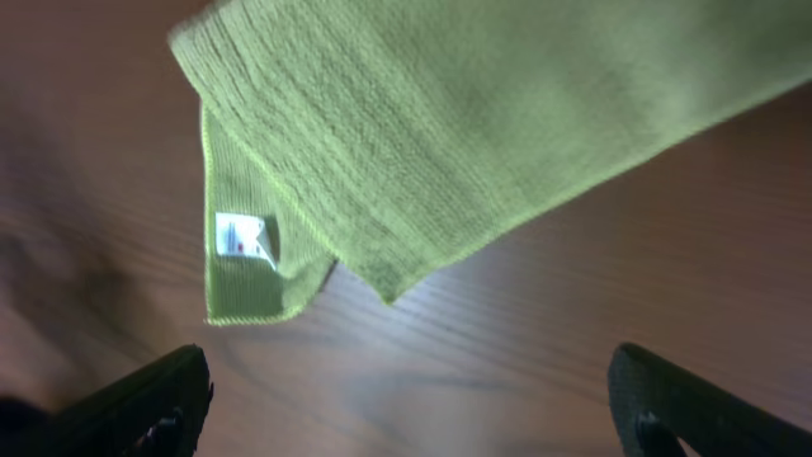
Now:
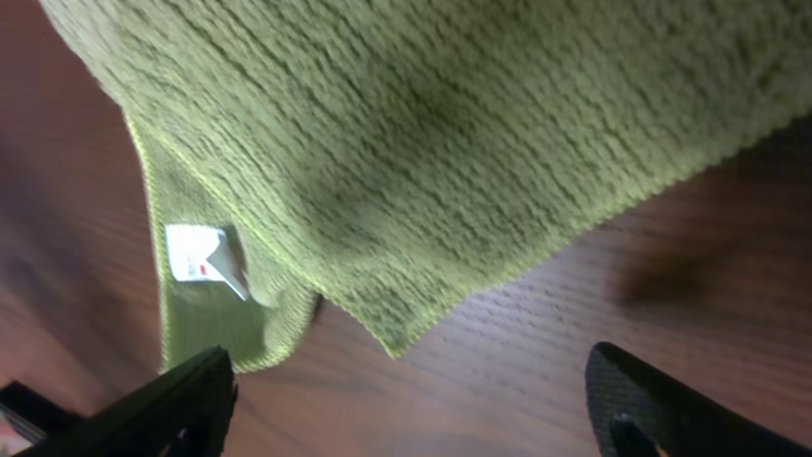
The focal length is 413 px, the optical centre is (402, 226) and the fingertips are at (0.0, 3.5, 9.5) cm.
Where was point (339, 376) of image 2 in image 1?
[329, 333]
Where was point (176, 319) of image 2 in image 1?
[216, 283]
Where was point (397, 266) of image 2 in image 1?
[394, 248]
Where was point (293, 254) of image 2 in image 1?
[332, 237]
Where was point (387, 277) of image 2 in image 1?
[386, 255]
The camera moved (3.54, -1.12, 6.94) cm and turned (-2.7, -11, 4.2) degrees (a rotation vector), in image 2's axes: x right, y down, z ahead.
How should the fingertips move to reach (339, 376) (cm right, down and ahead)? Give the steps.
Same point in image 1: (329, 333)
Lens distortion: small
With the camera's turn undone = (329, 333) rotated by (2.7, 11, -4.2) degrees = (416, 313)
Shift in x = 416 − 339 = 77 px
Pixels from centre = 416 − 402 = 14 px
Depth = (focal length × move right − pixels from centre × move ahead) ÷ shift = (413 × 3.54 − 14 × 6.94) ÷ 77 = (1462.02 − 97.16) ÷ 77 = 1364.86 ÷ 77 = 17.7 cm
Right of the camera = (x − centre x) × depth ÷ focal length = (339 − 402) × 17.7 ÷ 413 = -2.7 cm
Down from the camera = (y − centre y) × depth ÷ focal length = (376 − 226) × 17.7 ÷ 413 = 6.4 cm
Offset = (right, down, depth) − fingertips = (-2.7, 6.4, 17.7) − (0.0, 3.5, 9.5) = (-2.7, 2.9, 8.2) cm
Between the fingers? no
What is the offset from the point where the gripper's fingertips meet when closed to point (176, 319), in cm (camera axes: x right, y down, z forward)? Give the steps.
Same point in image 1: (216, 283)
Lens distortion: small
With the camera's turn undone = (216, 283) rotated by (2.7, 11, -4.2) degrees = (309, 270)
Shift in x = 309 − 176 = 133 px
Pixels from centre = 309 − 402 = -93 px
Depth = (focal length × move right − pixels from centre × move ahead) ÷ shift = (413 × 3.54 − (-93) × 6.94) ÷ 133 = (1462.02 − (-645.42)) ÷ 133 = 2107.44 ÷ 133 = 15.8 cm
Right of the camera = (x − centre x) × depth ÷ focal length = (176 − 402) × 15.8 ÷ 413 = -8.6 cm
Down from the camera = (y − centre y) × depth ÷ focal length = (319 − 226) × 15.8 ÷ 413 = 3.6 cm
Offset = (right, down, depth) − fingertips = (-8.6, 3.6, 15.8) − (0.0, 3.5, 9.5) = (-8.6, 0.1, 6.3) cm
Between the fingers? no
